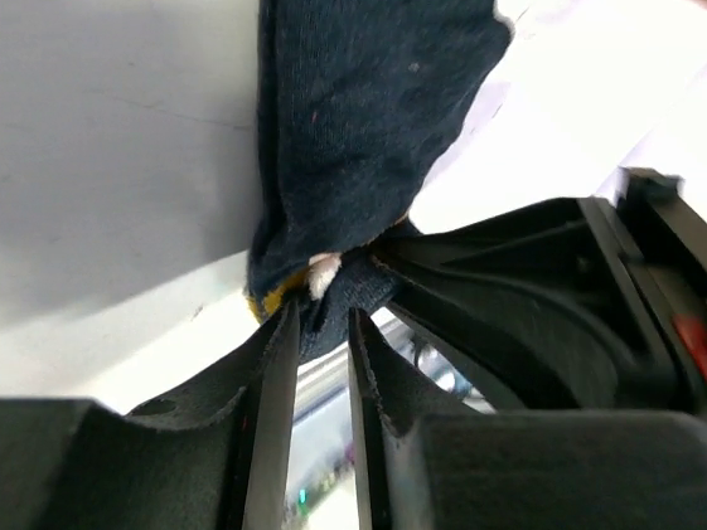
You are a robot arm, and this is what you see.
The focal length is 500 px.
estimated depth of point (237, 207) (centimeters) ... 14.0
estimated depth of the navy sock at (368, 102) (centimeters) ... 13.1
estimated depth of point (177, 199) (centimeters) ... 12.0
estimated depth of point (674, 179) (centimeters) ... 15.8
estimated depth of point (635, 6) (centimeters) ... 24.5
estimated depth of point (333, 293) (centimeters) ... 18.0
